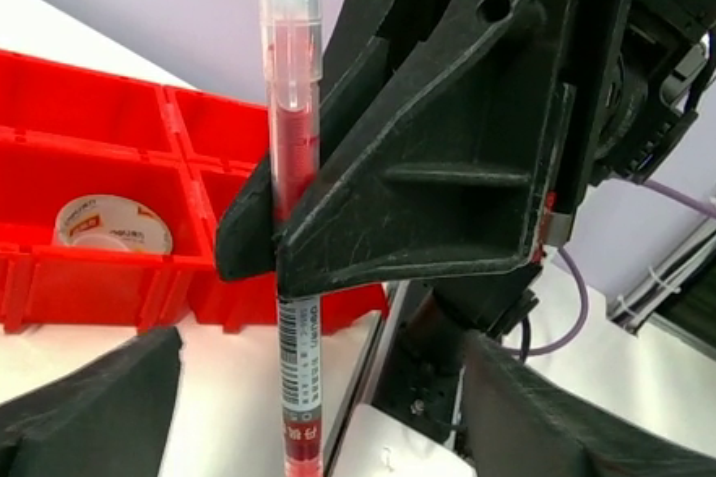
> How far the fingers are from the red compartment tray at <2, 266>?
30.6 centimeters.
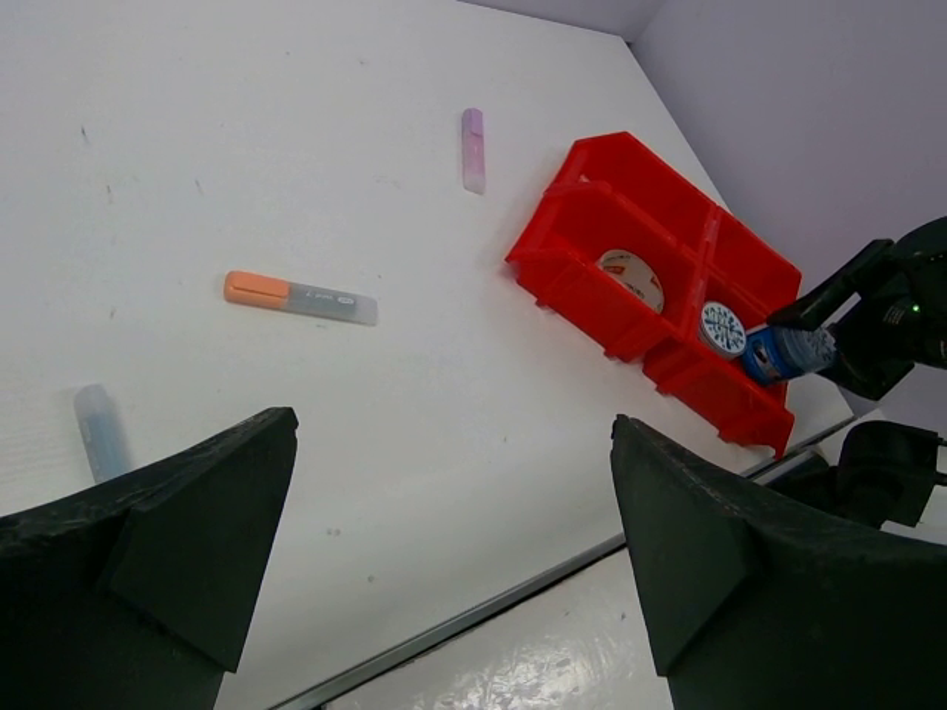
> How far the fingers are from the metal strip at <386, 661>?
28.9 centimeters.
